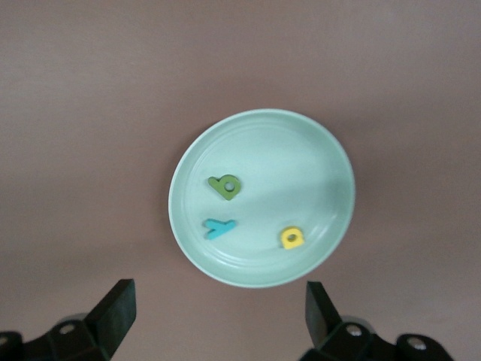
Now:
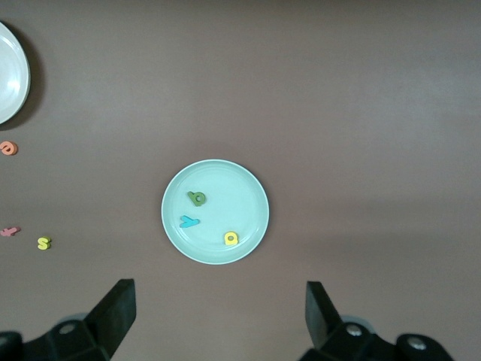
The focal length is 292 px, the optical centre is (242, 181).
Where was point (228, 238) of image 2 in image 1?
[288, 238]
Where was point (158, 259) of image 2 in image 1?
[179, 294]
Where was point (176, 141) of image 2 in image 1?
[167, 89]
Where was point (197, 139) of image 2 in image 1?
[205, 79]
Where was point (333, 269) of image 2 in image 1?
[443, 246]
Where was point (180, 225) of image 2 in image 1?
[205, 235]
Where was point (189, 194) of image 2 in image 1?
[210, 182]
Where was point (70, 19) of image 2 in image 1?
out of view
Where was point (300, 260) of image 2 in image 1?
[396, 245]
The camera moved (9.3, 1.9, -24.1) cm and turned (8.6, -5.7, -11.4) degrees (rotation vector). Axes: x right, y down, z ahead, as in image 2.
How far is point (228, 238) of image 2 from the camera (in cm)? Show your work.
In image 1: (288, 238)
Lens distortion: small
Without the rotation = (288, 238) rotated by (-8.6, 5.7, 11.4) degrees = (303, 298)
Disparity in x = 303 - 228 = 75 px
Pixels from centre = 303 - 242 = 61 px
Depth = (focal length · move right - pixels from centre · move ahead) / disparity = (292 · 9.3 - 61 · (-24.1)) / 75 = (2715.6 - (-1470.1)) / 75 = 4185.7 / 75 = 55.8 cm
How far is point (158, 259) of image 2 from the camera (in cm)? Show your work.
In image 1: (179, 294)
Lens distortion: small
Without the rotation = (179, 294) rotated by (-8.6, 5.7, 11.4) degrees = (179, 332)
Disparity in y = 332 - 259 = 73 px
Pixels from centre = 332 - 181 = 151 px
Depth = (focal length · move down - pixels from centre · move ahead) / disparity = (292 · 1.9 - 151 · (-24.1)) / 73 = (554.8 - (-3639.1)) / 73 = 4193.9 / 73 = 57.5 cm
